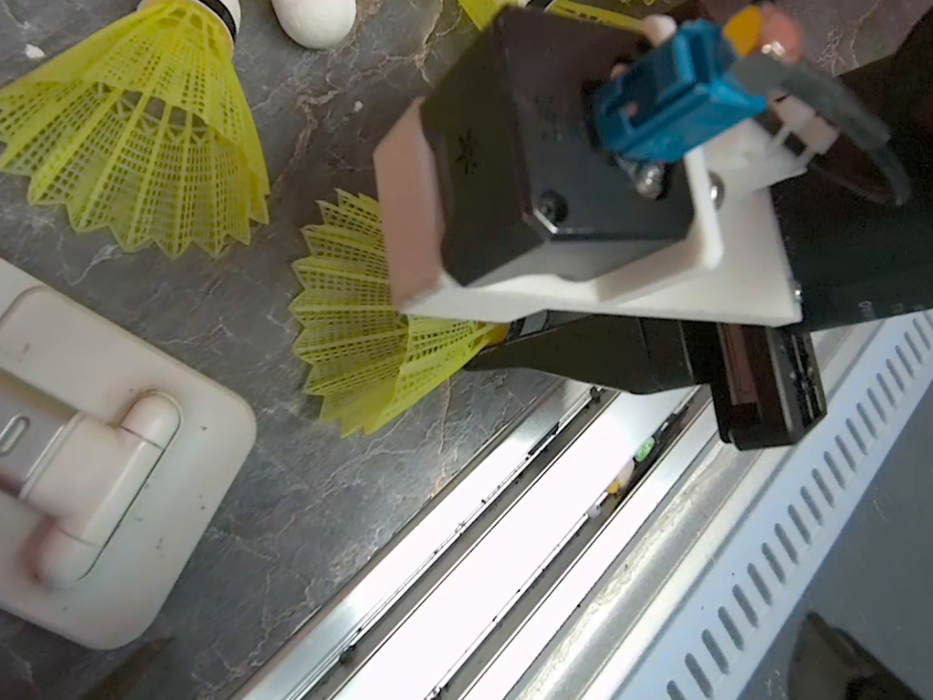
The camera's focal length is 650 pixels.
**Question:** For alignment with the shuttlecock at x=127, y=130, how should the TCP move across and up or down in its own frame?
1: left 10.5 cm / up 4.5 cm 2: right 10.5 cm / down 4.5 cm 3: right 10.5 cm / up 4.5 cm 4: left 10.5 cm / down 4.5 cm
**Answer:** 1: left 10.5 cm / up 4.5 cm

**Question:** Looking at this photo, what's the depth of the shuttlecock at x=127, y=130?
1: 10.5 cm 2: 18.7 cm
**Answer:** 2: 18.7 cm

